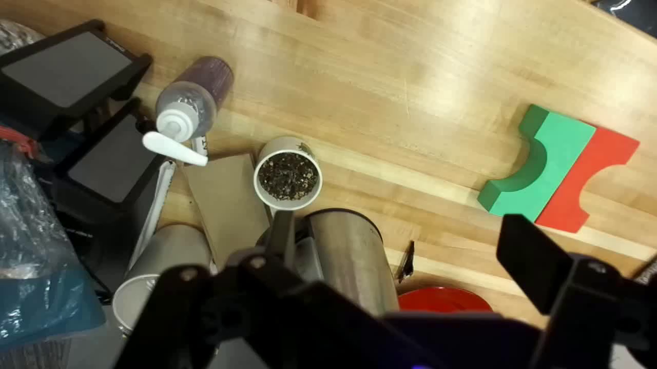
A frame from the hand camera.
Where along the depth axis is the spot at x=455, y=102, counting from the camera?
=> 18.8in
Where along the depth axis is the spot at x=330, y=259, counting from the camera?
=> 18.3in
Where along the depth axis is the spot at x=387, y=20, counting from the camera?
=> 16.7in
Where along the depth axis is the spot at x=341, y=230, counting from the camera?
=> 19.7in
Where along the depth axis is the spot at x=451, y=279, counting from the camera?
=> 24.2in
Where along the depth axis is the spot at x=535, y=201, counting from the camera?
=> 20.3in
